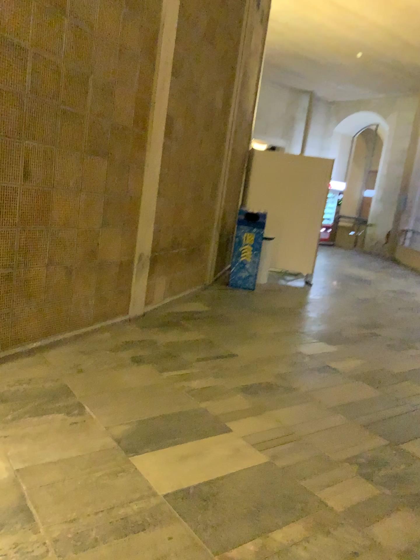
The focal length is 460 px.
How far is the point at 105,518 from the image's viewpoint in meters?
1.64

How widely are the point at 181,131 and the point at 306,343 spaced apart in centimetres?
224

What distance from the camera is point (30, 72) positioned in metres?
2.61

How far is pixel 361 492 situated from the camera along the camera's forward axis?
2004 millimetres

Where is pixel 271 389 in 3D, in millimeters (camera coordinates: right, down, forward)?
(398, 741, 2975)

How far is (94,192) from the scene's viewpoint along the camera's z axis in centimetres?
328

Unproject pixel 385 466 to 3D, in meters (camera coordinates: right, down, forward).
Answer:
(0.85, 0.93, 2.24)

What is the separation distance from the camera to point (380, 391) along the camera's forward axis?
10.4 ft

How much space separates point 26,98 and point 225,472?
7.33ft

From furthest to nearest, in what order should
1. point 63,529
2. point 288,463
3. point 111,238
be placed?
1. point 111,238
2. point 288,463
3. point 63,529

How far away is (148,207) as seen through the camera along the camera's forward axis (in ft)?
12.8

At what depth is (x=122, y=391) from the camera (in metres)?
2.66

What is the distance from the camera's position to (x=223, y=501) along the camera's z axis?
1.82 metres

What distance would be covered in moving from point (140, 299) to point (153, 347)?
760 millimetres

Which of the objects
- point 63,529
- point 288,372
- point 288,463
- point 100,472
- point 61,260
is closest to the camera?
point 63,529

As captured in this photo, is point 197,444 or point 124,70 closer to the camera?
point 197,444

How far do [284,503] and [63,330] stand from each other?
2026mm

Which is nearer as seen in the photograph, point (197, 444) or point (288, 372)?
point (197, 444)

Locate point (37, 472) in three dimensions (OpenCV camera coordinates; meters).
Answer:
(-0.68, 0.78, 1.83)

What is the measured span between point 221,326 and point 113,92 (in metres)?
2.14

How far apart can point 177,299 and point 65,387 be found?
232 cm

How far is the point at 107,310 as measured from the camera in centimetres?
373

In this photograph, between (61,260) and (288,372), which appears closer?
(61,260)
